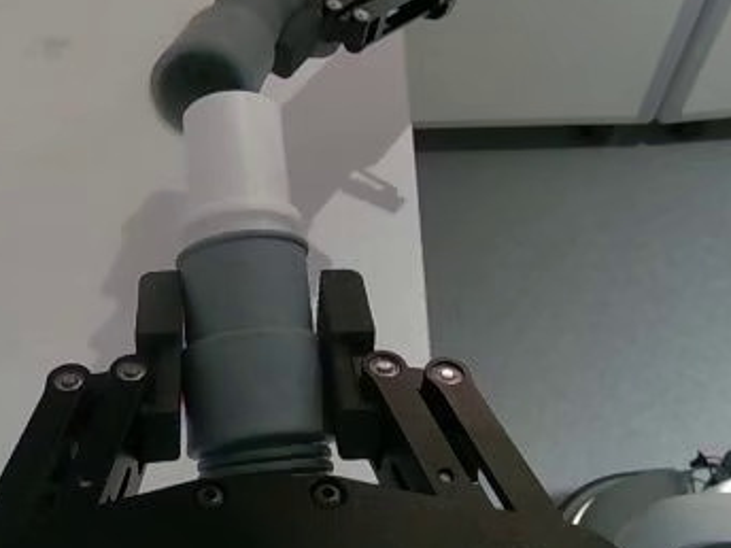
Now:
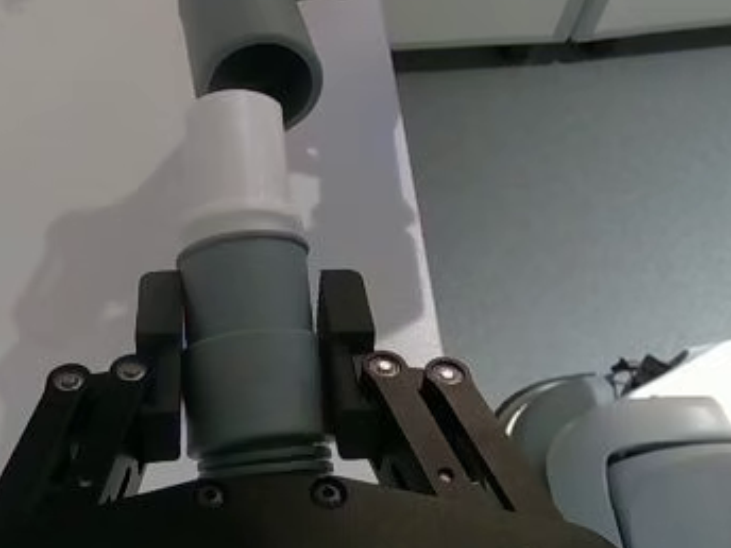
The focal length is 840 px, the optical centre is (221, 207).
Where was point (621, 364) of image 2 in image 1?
[700, 459]
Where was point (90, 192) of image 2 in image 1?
[105, 224]
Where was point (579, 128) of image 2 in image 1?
[663, 211]
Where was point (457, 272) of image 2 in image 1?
[528, 354]
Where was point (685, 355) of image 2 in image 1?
out of view
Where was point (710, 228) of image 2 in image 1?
out of view
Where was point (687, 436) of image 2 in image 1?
out of view
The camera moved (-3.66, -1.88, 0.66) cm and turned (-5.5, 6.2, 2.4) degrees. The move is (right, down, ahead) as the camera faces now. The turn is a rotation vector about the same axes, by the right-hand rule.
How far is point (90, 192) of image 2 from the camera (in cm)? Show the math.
Match in image 1: (105, 224)
Lens distortion: small
Corrected for the turn = (105, 224) rotated by (5.5, -6.2, -2.4) degrees = (9, 150)
Shift in x = 9 - 90 = -81 px
Pixels from centre = 9 - 221 = -212 px
Depth = (focal length * move right - pixels from centre * move ahead) / shift = (840 * (-3.66) - (-212) * 0.66) / (-81) = (-3074.4 - (-139.92)) / (-81) = -2934.48 / (-81) = 36.2 cm
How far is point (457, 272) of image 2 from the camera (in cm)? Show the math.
Match in image 1: (528, 354)
Lens distortion: small
Corrected for the turn = (528, 354) rotated by (5.5, -6.2, -2.4) degrees = (430, 258)
Shift in x = 430 - 457 = -27 px
Pixels from centre = 430 - 221 = 209 px
Depth = (focal length * move right - pixels from centre * move ahead) / shift = (840 * (-3.66) - 209 * 0.66) / (-27) = (-3074.4 - 137.94) / (-27) = -3212.34 / (-27) = 119.0 cm
